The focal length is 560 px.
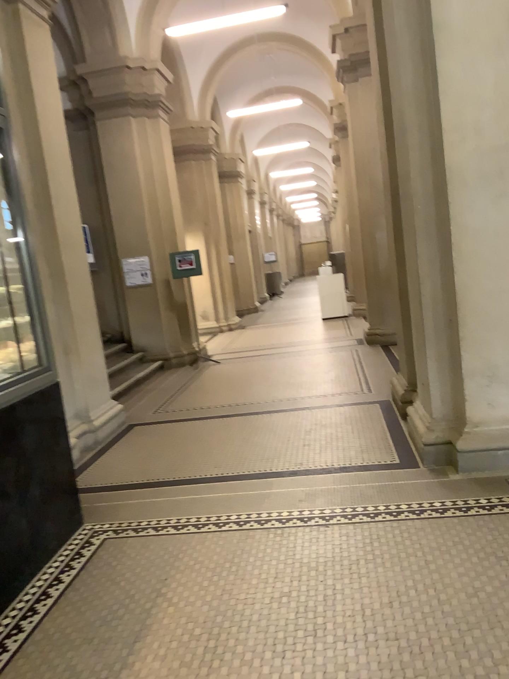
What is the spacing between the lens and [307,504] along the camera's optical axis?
134 inches

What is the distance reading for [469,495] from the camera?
3203 millimetres

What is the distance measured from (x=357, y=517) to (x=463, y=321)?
53.6 inches

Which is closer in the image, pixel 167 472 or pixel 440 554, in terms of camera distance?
pixel 440 554

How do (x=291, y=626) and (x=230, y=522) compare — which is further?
(x=230, y=522)

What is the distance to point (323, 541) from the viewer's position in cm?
294

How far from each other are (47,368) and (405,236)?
2.46 metres

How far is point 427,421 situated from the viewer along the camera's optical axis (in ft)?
12.5

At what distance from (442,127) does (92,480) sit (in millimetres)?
3425

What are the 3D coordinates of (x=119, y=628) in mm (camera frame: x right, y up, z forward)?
(-587, -1253, 2426)

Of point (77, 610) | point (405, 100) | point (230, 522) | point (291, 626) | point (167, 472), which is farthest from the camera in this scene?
point (167, 472)

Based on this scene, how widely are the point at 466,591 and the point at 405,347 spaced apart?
2.09 m

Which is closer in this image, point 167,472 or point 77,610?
point 77,610

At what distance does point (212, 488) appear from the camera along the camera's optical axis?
151 inches

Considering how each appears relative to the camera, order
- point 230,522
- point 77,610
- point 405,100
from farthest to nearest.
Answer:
point 405,100 > point 230,522 > point 77,610

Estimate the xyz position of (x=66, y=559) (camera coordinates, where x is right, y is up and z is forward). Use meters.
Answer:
(-1.03, -1.21, 3.06)

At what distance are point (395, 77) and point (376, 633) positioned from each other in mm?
3210

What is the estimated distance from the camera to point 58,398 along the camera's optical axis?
137 inches

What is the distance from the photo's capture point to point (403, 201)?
3729 mm

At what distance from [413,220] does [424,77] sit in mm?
853

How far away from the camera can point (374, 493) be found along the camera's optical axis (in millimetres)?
3420

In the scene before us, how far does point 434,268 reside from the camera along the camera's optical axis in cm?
361

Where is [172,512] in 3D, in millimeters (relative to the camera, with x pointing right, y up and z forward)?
(-524, -1097, 3545)
